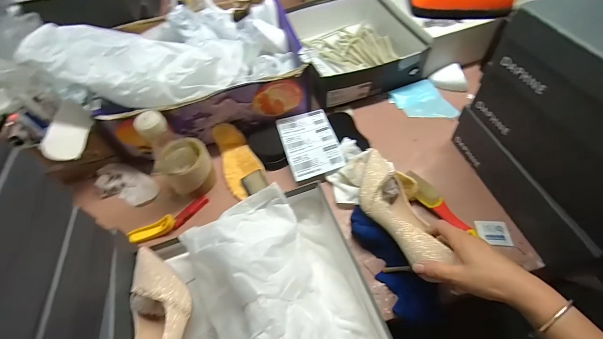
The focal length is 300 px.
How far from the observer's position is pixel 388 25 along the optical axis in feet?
2.69

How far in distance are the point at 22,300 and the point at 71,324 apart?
0.212 ft

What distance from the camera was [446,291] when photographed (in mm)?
444

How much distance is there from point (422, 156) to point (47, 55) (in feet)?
2.26

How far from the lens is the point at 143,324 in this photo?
1.430 ft

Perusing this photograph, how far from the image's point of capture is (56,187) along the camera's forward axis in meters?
0.36

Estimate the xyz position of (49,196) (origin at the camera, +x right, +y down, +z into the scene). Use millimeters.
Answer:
(-289, 31, 346)

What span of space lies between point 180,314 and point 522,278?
421mm

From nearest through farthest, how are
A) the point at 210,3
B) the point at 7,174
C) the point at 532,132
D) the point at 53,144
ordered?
1. the point at 7,174
2. the point at 532,132
3. the point at 53,144
4. the point at 210,3

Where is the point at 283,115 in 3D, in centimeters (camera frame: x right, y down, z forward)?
(-3.9, -11.7, 65.0)

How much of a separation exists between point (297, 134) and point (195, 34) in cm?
32.6

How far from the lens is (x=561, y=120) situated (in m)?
0.40

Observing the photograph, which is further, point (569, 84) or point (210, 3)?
point (210, 3)

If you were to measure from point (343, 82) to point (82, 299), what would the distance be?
1.859 ft

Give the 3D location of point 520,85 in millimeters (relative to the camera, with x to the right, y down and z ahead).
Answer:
(313, -120, 431)

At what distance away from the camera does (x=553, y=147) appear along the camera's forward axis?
16.55 inches

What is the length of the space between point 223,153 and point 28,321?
401 millimetres

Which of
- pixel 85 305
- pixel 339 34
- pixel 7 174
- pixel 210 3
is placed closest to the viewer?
pixel 7 174

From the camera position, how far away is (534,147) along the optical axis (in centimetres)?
44.5

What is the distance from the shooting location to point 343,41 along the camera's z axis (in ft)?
2.67

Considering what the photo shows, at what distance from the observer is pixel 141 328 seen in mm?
431

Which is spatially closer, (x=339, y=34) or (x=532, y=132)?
(x=532, y=132)

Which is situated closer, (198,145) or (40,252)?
(40,252)
